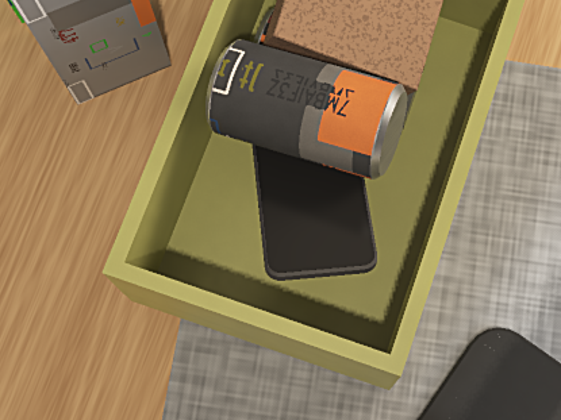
Input: How far is the can at <306, 108> from where the picture was taken? Use cm. Roughly is fine. Spell it out.
Output: seventy-four centimetres
Input: How far is the spot at <93, 23> from where the picture was taken? Use cm. Roughly is fine. Spell it out.
Output: seventy-eight centimetres
Input: How far is the spot at <223, 320> from where the picture was taken? Use cm. Roughly is fine. Spell it out.
Output: seventy-seven centimetres
